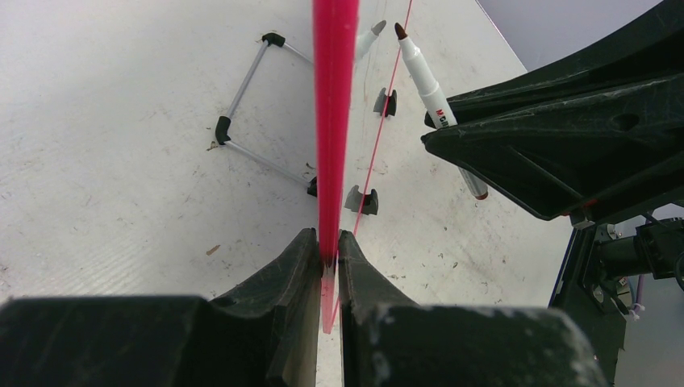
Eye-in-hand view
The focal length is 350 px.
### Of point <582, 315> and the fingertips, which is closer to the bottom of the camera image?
point <582, 315>

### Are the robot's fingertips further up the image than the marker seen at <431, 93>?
no

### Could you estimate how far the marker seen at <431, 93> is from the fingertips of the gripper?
81 mm

